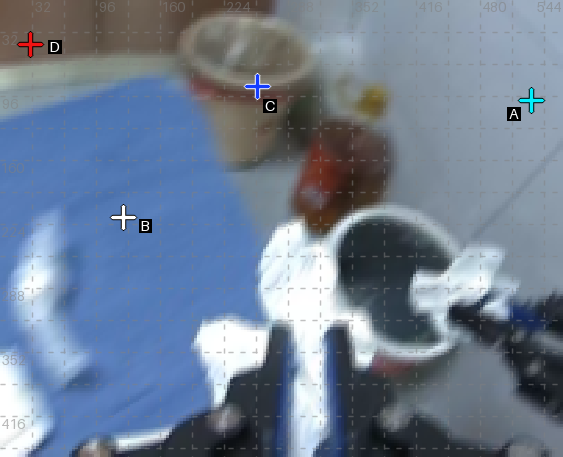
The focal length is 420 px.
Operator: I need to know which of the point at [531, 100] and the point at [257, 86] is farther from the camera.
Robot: the point at [257, 86]
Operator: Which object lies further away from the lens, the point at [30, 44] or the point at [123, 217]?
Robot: the point at [30, 44]
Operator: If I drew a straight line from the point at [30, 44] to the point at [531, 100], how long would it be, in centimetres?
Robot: around 117.4 centimetres
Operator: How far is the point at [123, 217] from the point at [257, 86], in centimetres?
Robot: around 54.3 centimetres
